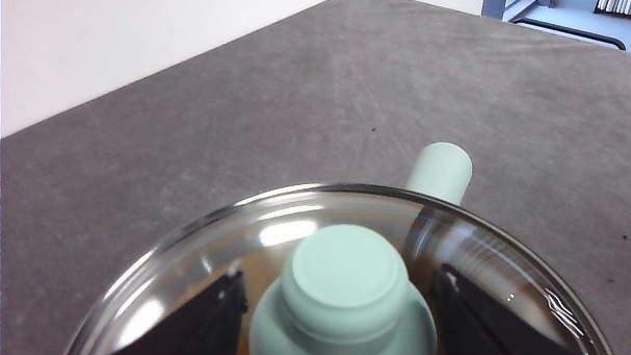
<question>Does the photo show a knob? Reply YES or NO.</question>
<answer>YES</answer>
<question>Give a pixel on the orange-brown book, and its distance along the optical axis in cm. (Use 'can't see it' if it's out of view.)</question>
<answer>can't see it</answer>
